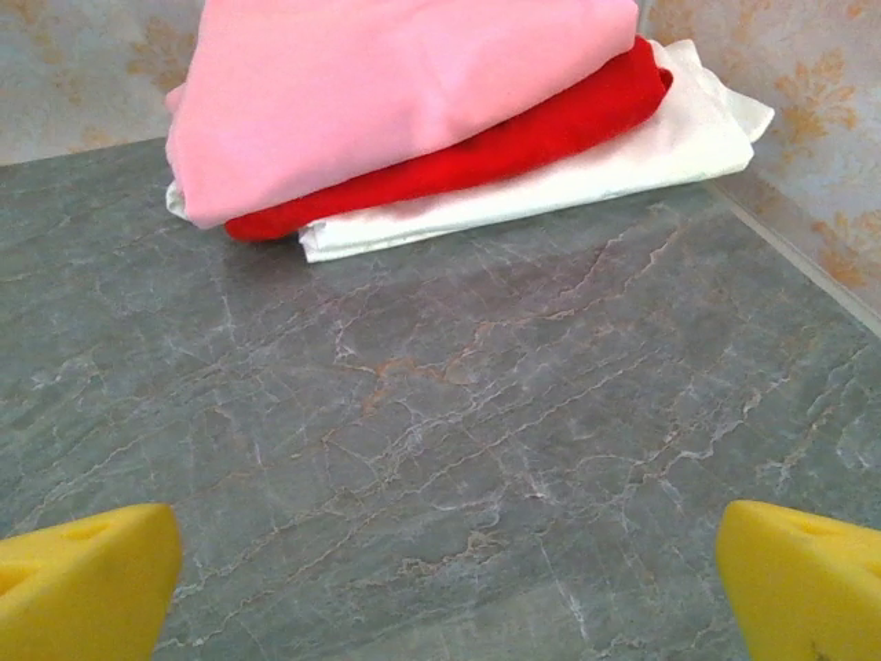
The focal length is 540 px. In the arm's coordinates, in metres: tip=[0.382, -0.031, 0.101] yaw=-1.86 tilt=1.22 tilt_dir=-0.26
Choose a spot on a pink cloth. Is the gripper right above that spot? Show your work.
Pink cloth: at (307, 95)
Spot straight below the gripper: (467, 653)
Gap right in the picture ≈ -0.064 m
Gap up in the picture ≈ 0.204 m
Picture right, in the arm's axes = (cos(yaw), sin(yaw)) = (cos(-1.86), sin(-1.86)) = (-0.285, -0.958)
Picture up, in the arm's axes = (-sin(yaw), cos(yaw)) = (0.958, -0.285)
Move = gap right × picture right + gap up × picture up = -0.064 × (-0.285, -0.958) + 0.204 × (0.958, -0.285) = (0.214, 0.003) m
Target = tip + move = (0.382, -0.031) + (0.214, 0.003) = (0.596, -0.028) m
Length of the move = √(0.214² + 0.003²) = 0.214 m
Lined up (within 0.02 m)? 0.214 ≥ 0.02, so no
